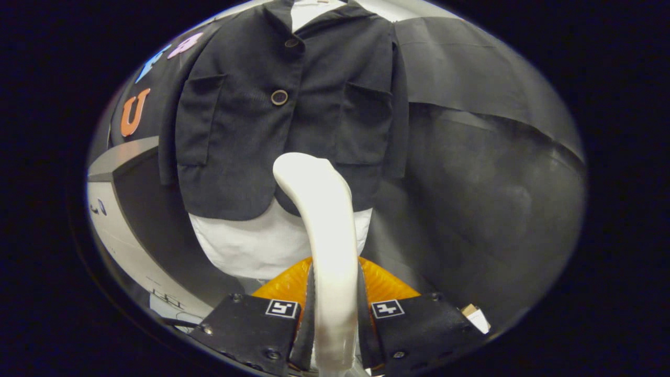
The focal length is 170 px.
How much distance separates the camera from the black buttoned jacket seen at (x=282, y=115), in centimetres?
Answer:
Approx. 18.8 centimetres.
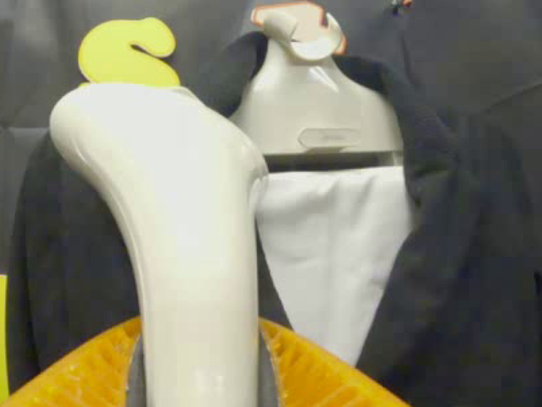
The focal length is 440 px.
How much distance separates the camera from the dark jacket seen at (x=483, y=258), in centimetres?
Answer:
Approx. 27.8 centimetres.
